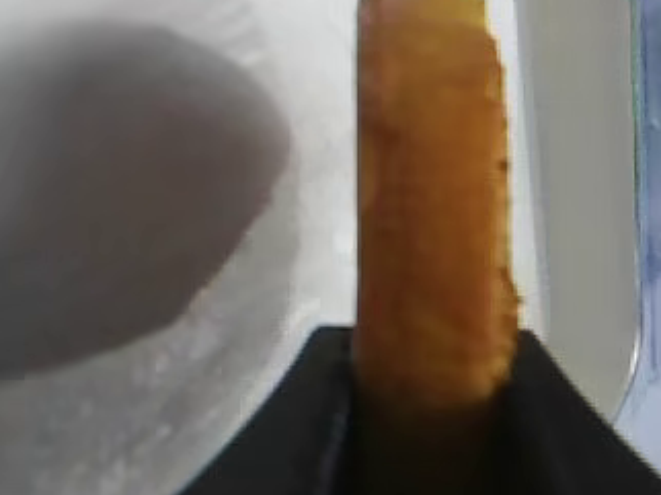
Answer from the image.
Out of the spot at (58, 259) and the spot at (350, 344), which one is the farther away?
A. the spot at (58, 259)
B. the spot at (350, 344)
A
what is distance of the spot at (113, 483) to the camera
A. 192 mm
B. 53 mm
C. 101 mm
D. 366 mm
A
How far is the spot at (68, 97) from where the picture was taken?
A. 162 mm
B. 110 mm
A
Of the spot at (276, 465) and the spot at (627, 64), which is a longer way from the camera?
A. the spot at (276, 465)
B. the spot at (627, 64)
B
